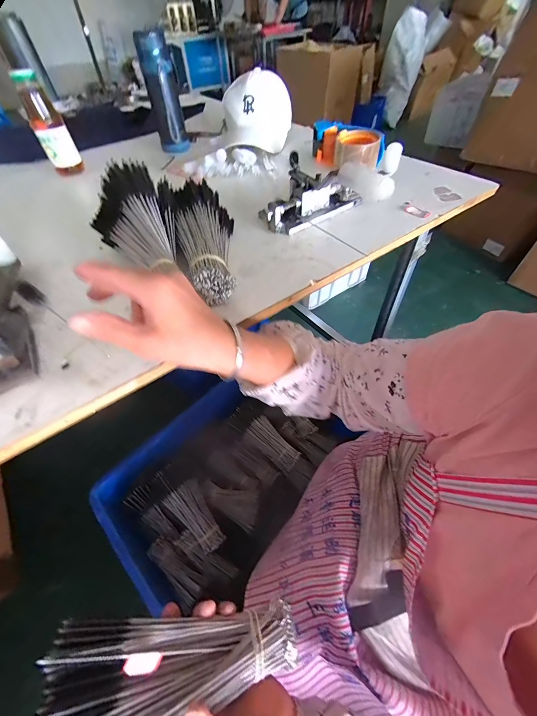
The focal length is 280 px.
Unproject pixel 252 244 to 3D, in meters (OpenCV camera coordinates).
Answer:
(-0.024, -0.167, 0.418)

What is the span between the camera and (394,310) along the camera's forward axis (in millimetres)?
724

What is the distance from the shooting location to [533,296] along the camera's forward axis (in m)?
1.234

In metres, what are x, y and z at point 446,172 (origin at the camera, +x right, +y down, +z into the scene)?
(0.351, -0.365, 0.561)

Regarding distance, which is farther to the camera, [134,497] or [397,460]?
[134,497]

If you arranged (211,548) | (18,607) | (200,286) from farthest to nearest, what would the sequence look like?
(18,607), (211,548), (200,286)

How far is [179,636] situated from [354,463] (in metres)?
0.351

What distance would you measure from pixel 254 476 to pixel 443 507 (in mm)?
534

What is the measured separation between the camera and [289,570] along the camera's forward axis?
40.3 cm

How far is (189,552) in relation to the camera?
0.598 m

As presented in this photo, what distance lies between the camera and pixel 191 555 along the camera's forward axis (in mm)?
596

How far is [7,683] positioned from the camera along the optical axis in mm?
648

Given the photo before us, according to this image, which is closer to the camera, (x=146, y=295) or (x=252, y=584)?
(x=146, y=295)

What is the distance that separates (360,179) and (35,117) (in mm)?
668

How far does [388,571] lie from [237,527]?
1.148 feet

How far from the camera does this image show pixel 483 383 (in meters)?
0.187

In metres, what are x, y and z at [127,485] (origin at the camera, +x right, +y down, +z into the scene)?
(-0.323, 0.292, 0.652)

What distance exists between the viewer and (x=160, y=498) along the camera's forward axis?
0.625 meters

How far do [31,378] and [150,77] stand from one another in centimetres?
69.4

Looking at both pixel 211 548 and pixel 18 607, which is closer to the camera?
pixel 211 548

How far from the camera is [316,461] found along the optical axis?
0.721 metres

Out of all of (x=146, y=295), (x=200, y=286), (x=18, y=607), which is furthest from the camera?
(x=18, y=607)

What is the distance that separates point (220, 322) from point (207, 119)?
1026 mm
